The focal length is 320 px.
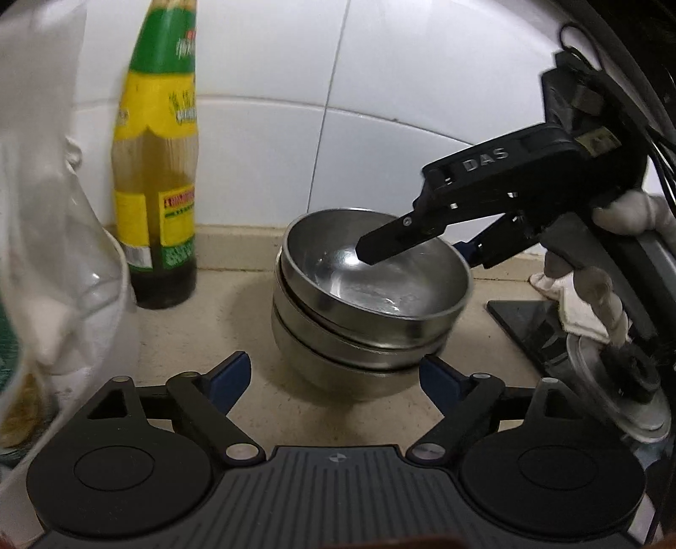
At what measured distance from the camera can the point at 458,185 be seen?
124 millimetres

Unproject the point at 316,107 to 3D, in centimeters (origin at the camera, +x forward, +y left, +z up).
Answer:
(25.4, 2.1, 16.3)

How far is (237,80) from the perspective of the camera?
22.2 centimetres

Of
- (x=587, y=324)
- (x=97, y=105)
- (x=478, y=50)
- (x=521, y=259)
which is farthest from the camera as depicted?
(x=521, y=259)

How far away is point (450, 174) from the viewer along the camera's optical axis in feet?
0.419

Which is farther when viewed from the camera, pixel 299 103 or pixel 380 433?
pixel 299 103

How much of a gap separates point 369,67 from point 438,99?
0.081 m

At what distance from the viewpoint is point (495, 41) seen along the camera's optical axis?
0.237 metres

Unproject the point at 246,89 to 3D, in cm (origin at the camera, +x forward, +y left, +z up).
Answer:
(22.9, 8.1, 17.4)

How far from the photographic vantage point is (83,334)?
14.8 centimetres

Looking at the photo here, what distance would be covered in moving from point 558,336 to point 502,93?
292 mm

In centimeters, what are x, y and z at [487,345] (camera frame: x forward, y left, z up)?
(28.1, -14.5, -5.7)

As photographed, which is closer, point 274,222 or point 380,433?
point 380,433

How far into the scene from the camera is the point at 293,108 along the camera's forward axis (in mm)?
250

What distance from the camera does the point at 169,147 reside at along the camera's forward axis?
0.174 meters

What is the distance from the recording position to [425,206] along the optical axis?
144 millimetres

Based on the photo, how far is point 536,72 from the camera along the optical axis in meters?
0.263

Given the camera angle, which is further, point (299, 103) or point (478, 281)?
point (478, 281)

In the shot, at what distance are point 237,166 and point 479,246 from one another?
0.220 m

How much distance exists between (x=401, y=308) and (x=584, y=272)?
0.124 m

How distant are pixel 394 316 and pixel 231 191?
0.217 metres

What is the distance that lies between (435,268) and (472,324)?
0.135 meters

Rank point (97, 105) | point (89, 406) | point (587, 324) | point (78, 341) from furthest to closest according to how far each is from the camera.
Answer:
point (587, 324) > point (97, 105) > point (78, 341) > point (89, 406)
